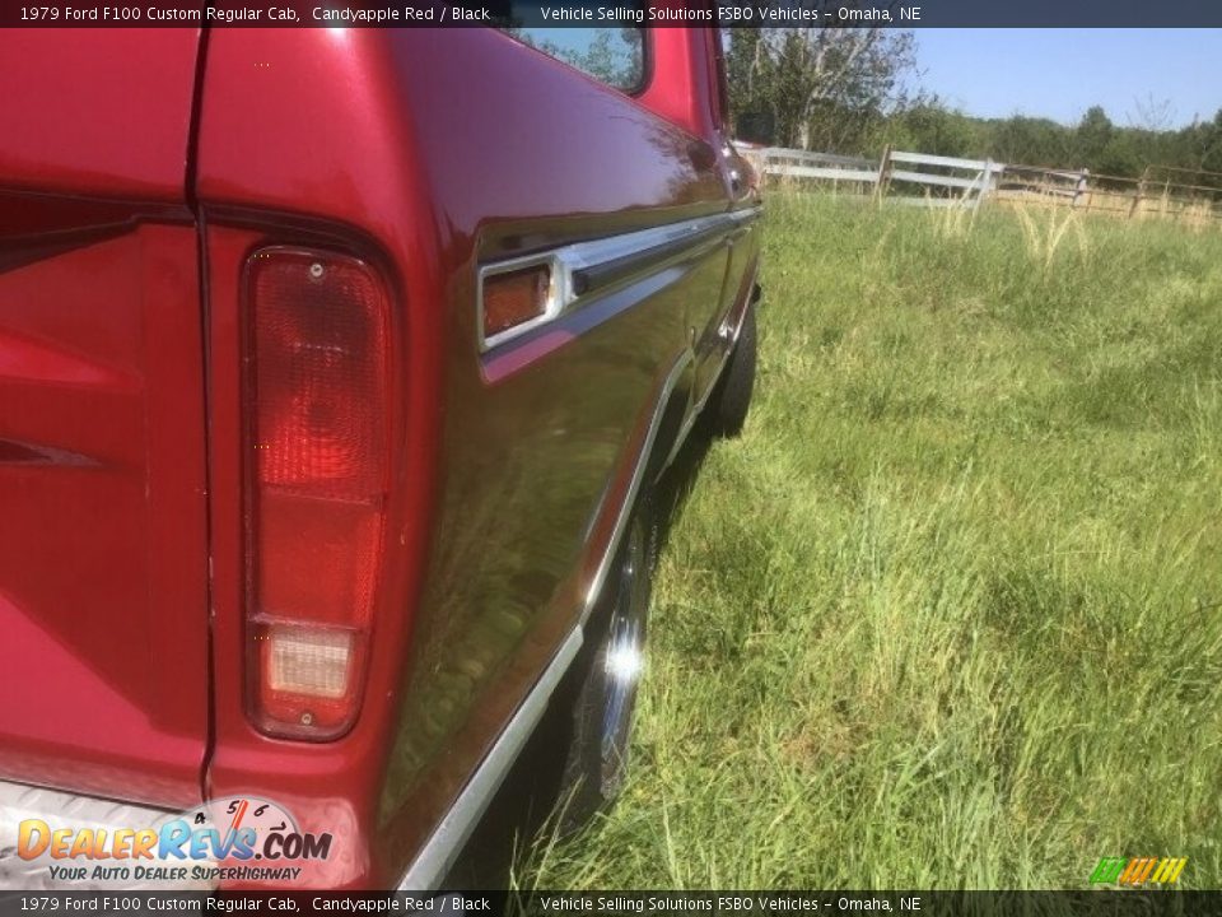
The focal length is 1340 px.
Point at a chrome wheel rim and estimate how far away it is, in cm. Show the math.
Pixel: (623, 657)
Edges: (607, 795), (638, 522)
Apparent size = sqrt((638 - 607)^2 + (795 - 522)^2) = 275 px
Actual size ≈ 41.2 cm
Distance from the camera = focal length * actual size / apparent size = 1340 * 41.2 / 275 = 200.8 cm
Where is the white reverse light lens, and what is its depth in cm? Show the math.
Pixel: (309, 661)
Edges: (271, 656), (349, 665)
Apparent size = sqrt((349 - 271)^2 + (665 - 656)^2) = 79 px
Actual size ≈ 6.3 cm
Distance from the camera = focal length * actual size / apparent size = 1340 * 6.3 / 79 = 106.9 cm
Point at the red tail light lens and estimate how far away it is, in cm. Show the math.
Pixel: (315, 485)
Edges: (307, 738), (318, 252)
Apparent size = sqrt((318 - 307)^2 + (738 - 252)^2) = 486 px
Actual size ≈ 38.2 cm
Distance from the camera = focal length * actual size / apparent size = 1340 * 38.2 / 486 = 105.3 cm
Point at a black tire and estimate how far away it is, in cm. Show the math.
Pixel: (607, 682)
Edges: (574, 829), (643, 501)
Apparent size = sqrt((643 - 574)^2 + (829 - 501)^2) = 335 px
Actual size ≈ 46.3 cm
Distance from the camera = focal length * actual size / apparent size = 1340 * 46.3 / 335 = 185.2 cm
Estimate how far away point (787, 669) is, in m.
2.14
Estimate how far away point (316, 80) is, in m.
0.99
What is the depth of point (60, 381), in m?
1.04
